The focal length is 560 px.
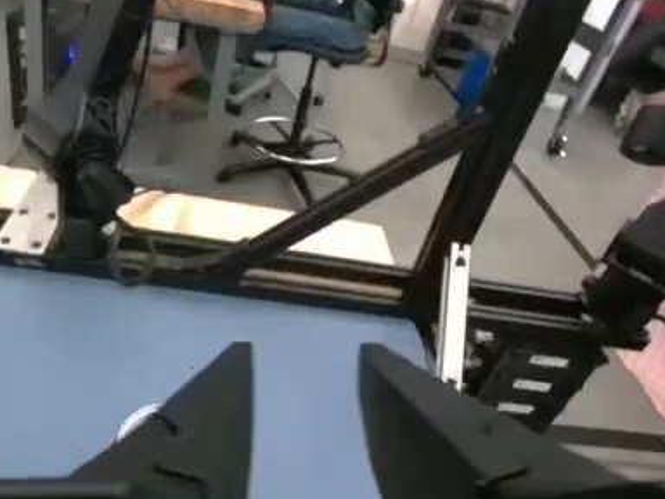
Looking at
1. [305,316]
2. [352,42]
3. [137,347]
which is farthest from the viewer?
[352,42]

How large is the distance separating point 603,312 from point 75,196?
1.988 ft

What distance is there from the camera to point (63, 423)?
15.99 inches

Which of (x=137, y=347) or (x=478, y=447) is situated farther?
(x=137, y=347)

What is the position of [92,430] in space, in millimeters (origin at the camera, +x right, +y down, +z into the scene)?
(-186, 141, 409)

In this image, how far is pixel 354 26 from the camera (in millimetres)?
2141

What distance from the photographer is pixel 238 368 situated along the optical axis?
0.091m

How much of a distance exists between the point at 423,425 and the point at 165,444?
1.28 inches

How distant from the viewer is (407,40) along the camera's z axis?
15.255 ft

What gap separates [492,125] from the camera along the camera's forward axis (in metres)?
0.524

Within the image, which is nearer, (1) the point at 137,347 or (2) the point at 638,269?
(1) the point at 137,347

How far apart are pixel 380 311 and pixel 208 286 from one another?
192 mm

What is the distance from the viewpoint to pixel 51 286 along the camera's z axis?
0.524m

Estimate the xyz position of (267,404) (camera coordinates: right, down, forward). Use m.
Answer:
(-0.058, 0.136, 0.484)

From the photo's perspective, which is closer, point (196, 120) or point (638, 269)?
point (638, 269)

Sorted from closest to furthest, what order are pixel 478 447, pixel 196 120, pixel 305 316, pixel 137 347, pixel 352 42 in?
pixel 478 447, pixel 137 347, pixel 305 316, pixel 352 42, pixel 196 120

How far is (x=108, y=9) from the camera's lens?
483 millimetres

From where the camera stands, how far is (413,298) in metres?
0.630

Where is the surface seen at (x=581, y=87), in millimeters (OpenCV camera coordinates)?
(1658, -1093, 4099)

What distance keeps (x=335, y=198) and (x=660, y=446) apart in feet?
5.853

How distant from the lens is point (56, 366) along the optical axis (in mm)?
447

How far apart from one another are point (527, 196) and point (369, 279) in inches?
108.39

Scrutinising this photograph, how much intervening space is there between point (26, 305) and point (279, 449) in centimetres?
27.2
